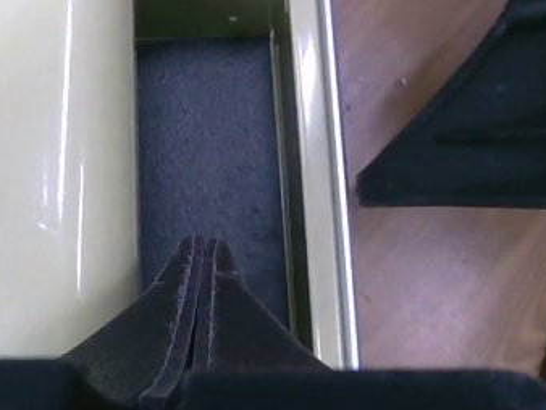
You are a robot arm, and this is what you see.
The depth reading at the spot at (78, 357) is 81 mm.
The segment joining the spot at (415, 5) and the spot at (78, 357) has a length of 288 mm.
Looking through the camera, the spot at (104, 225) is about 133 mm away.
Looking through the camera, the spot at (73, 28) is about 132 mm away.
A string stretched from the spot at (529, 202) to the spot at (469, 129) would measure 31 mm.
